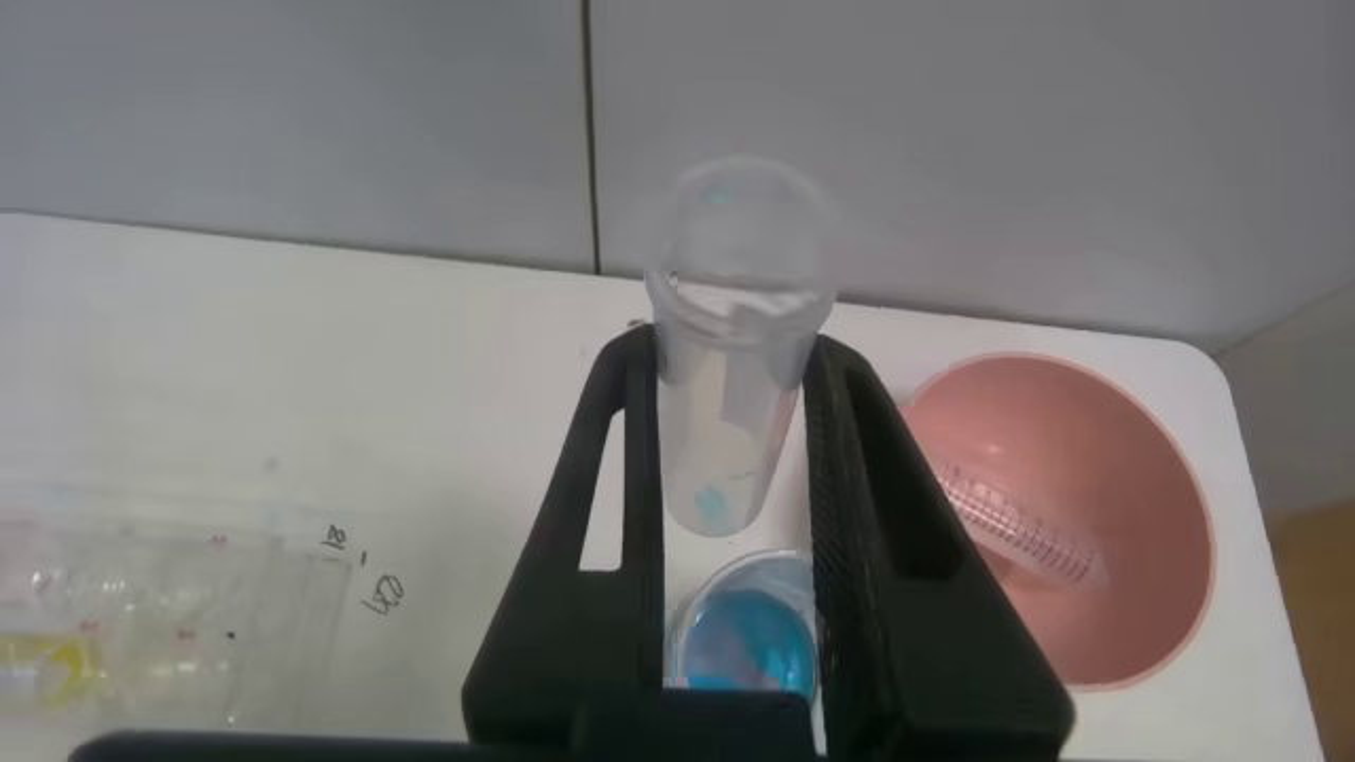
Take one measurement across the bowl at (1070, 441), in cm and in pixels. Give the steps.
Real size ≈ 14.4 cm
Edge pixels: (997, 356), (1170, 659)
Size in the image = √((1170 − 997)² + (659 − 356)²) = 349 px
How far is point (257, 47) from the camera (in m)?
0.279
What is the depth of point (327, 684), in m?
0.318
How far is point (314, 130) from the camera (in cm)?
32.3
